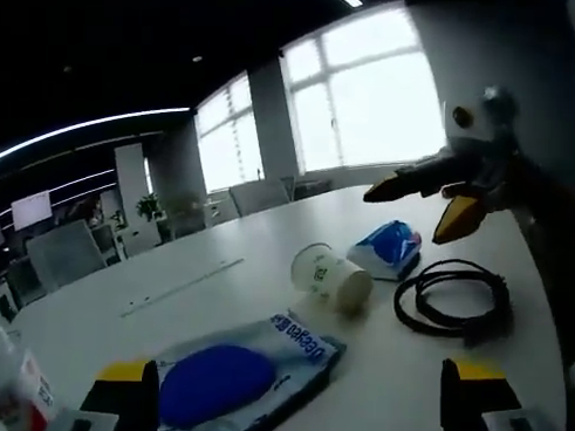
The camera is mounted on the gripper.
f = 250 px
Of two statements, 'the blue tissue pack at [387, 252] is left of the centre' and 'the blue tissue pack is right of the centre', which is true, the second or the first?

the second

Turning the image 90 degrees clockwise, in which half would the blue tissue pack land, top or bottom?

bottom

